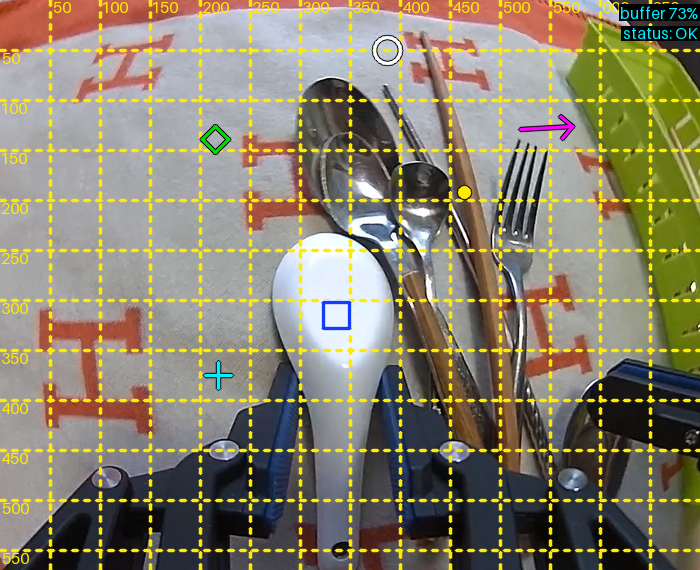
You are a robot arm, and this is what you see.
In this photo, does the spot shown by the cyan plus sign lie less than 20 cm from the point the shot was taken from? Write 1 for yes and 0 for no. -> 1
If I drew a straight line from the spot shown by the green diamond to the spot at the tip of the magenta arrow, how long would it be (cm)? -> 18.7 cm
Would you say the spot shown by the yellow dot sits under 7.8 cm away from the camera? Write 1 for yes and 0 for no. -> 0
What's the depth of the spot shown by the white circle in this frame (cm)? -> 17.6 cm
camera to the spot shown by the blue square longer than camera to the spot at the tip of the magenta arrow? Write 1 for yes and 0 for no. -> 0
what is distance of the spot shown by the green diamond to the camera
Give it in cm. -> 14.5 cm
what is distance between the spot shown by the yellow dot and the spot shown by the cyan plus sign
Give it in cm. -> 11.4 cm
